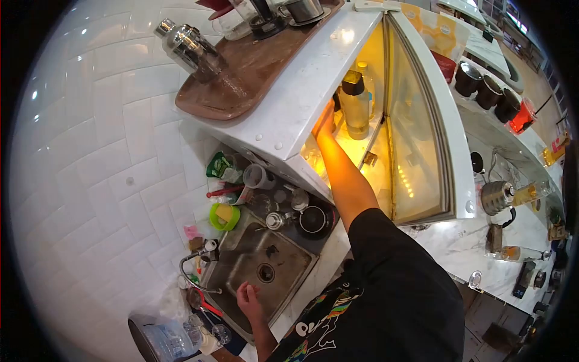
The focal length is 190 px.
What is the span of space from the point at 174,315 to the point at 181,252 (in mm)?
338

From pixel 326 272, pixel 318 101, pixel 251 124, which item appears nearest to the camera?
pixel 318 101

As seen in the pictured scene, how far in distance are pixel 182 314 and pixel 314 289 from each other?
645mm

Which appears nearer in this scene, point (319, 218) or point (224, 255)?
point (319, 218)

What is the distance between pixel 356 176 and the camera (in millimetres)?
389

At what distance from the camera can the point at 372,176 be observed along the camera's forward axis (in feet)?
2.142

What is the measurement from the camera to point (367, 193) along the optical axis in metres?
0.365

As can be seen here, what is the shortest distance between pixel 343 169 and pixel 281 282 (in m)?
0.735

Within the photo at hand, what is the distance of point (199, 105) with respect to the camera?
0.301 m

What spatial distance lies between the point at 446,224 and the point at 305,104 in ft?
2.027

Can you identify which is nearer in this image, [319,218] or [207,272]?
[319,218]

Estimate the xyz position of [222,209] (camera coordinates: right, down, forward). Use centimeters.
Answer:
(-33.1, 10.1, 81.7)

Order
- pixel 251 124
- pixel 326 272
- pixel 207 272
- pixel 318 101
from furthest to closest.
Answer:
pixel 207 272 → pixel 326 272 → pixel 251 124 → pixel 318 101

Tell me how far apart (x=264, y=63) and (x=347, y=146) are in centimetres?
45.3

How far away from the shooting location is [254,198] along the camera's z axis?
74.0 cm

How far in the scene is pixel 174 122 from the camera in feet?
1.579

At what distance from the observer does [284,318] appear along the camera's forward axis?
622 mm

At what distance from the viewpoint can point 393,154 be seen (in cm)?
59.8

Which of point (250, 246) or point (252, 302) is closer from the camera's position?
point (252, 302)

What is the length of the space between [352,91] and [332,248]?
0.508m

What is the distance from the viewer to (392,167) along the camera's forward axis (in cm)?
59.0

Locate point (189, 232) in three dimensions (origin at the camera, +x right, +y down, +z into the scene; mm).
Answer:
(-414, 175, 637)

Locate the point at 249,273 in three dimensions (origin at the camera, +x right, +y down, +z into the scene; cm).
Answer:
(-24.4, 47.0, 92.0)
